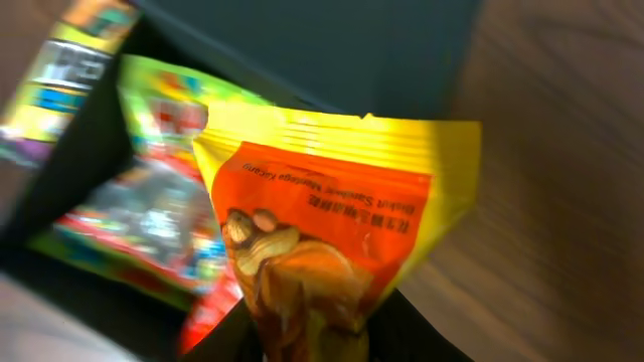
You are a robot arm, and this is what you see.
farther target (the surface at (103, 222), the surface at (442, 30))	the surface at (442, 30)
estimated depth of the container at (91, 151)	227 millimeters
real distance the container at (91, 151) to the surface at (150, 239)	74 millimeters
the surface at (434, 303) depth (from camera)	265 millimeters
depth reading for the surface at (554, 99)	277 millimeters
